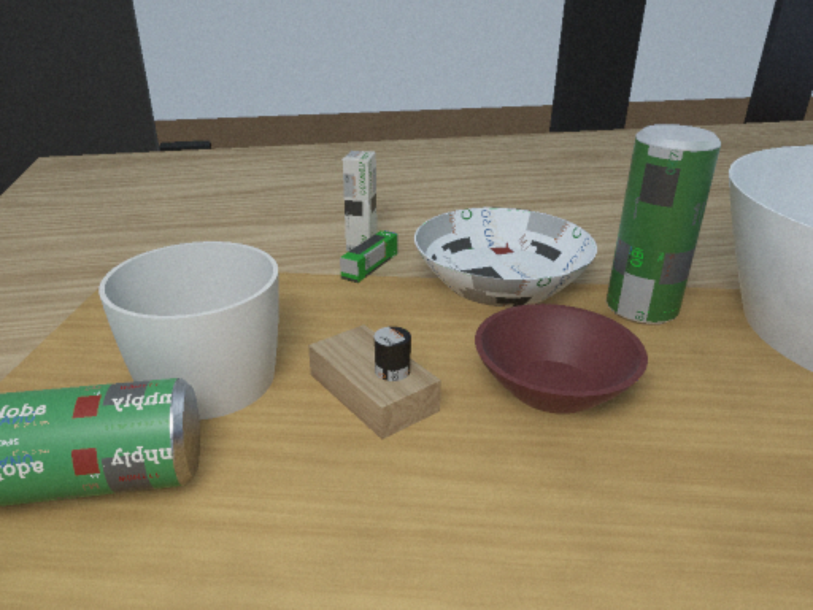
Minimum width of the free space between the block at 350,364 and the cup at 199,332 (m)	0.019 metres
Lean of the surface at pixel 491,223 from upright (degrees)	33 degrees
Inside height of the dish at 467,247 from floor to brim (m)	0.029 metres
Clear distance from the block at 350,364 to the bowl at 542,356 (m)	0.027 metres
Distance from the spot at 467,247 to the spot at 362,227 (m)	0.093 metres
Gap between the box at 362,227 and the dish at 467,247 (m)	0.050 metres
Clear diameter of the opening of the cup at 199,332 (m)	0.093 metres
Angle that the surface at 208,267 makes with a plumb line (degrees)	5 degrees
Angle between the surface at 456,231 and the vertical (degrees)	35 degrees
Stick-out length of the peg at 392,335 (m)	0.024 metres
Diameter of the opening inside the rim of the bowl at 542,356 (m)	0.093 metres
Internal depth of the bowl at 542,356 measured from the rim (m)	0.029 metres
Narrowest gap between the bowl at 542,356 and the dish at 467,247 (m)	0.025 metres
